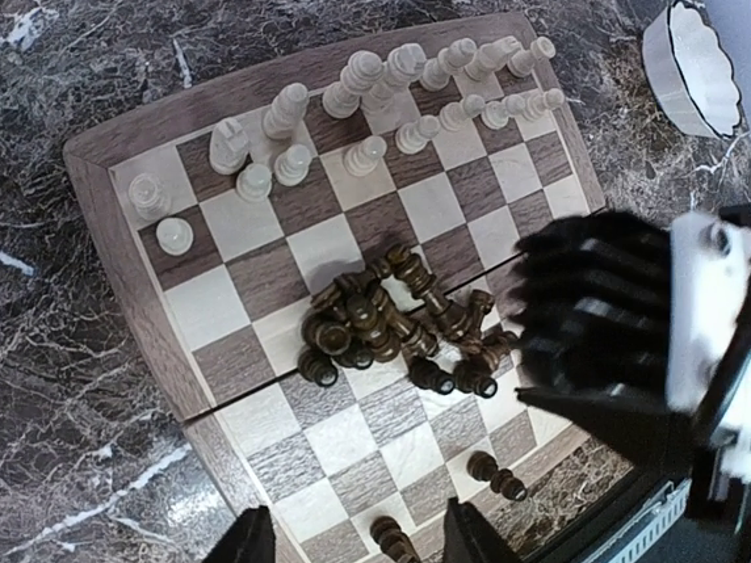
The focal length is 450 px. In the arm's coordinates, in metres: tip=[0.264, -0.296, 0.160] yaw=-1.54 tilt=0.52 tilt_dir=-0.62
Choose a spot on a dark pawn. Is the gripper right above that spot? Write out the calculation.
Dark pawn: pixel (317, 370)
Spot straight below the gripper: (272, 401)
Gap right in the picture ≈ 0.016 m
Gap up in the picture ≈ 0.020 m
Picture right, in the arm's axes = (cos(yaw), sin(yaw)) = (cos(-1.54), sin(-1.54)) = (0.031, -1.000)
Picture up, in the arm's axes = (-sin(yaw), cos(yaw)) = (1.000, 0.031)
Move = gap right · picture right + gap up · picture up = 0.016 · (0.031, -1.000) + 0.020 · (1.000, 0.031) = (0.020, -0.015) m
Goal = tip + move = (0.264, -0.296) + (0.020, -0.015) = (0.284, -0.311) m
Length of the move = √(0.020² + (-0.015)²) = 0.025 m
Lined up (within 0.02 m)? 0.025 ≥ 0.02, so no
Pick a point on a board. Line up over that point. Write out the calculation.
Board: pixel (215, 312)
Spot straight below the gripper: (272, 401)
Gap right in the picture ≈ -0.025 m
Gap up in the picture ≈ 0.043 m
Picture right, in the arm's axes = (cos(yaw), sin(yaw)) = (cos(-1.54), sin(-1.54)) = (0.031, -1.000)
Picture up, in the arm's axes = (-sin(yaw), cos(yaw)) = (1.000, 0.031)
Move = gap right · picture right + gap up · picture up = -0.025 · (0.031, -1.000) + 0.043 · (1.000, 0.031) = (0.042, 0.026) m
Goal = tip + move = (0.264, -0.296) + (0.042, 0.026) = (0.306, -0.270) m
Length of the move = √(0.042² + 0.026²) = 0.049 m
Already lined up (within 0.02 m)? 0.049 ≥ 0.02, so no
